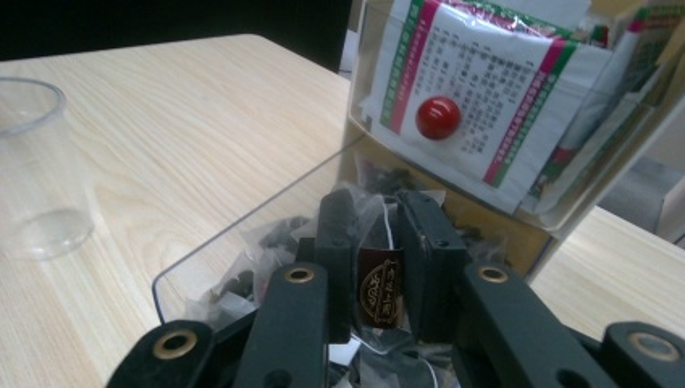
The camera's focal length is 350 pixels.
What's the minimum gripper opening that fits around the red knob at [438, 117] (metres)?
0.017 metres
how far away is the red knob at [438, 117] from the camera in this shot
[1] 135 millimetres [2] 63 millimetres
1
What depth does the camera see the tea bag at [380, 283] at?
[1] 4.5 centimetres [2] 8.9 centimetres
2
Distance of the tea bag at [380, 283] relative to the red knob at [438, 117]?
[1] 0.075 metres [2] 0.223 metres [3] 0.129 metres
1
